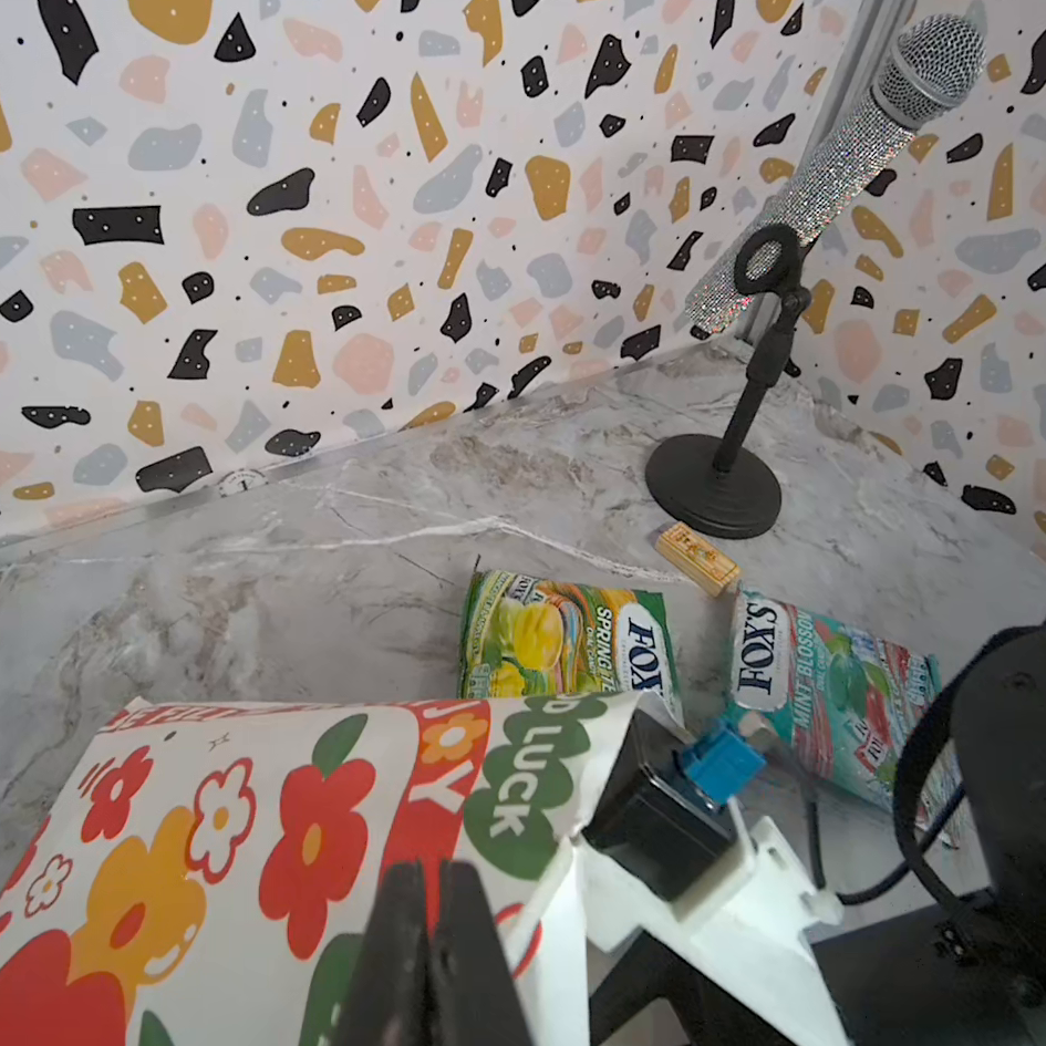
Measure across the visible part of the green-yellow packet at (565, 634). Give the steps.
Actual span ≈ 14.7 cm
Edges: (462, 634), (671, 634)
Span in pixels = 671 - 462 = 209 px
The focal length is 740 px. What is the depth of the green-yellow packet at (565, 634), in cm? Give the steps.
Depth = focal length × actual span / span in pixels = 740 × 14.7 / 209 = 52.0 cm
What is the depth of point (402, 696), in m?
0.477
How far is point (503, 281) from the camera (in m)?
0.661
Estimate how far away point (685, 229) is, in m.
0.740
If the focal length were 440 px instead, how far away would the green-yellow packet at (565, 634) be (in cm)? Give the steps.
Depth = focal length × actual span / span in pixels = 440 × 14.7 / 209 = 30.9 cm
